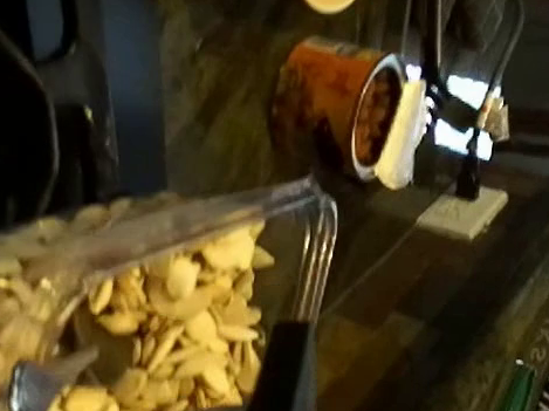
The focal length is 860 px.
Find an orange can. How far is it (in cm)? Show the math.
Pixel: (340, 77)
Edge pixels: (321, 147), (351, 45)
Apparent size = sqrt((351 - 321)^2 + (147 - 45)^2) = 106 px
Real size: about 6.8 cm
Distance from the camera = focal length * real size / apparent size = 860 * 6.8 / 106 = 55.2 cm
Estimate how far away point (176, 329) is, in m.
0.353
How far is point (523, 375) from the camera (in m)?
0.724
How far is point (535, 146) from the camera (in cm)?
103.9
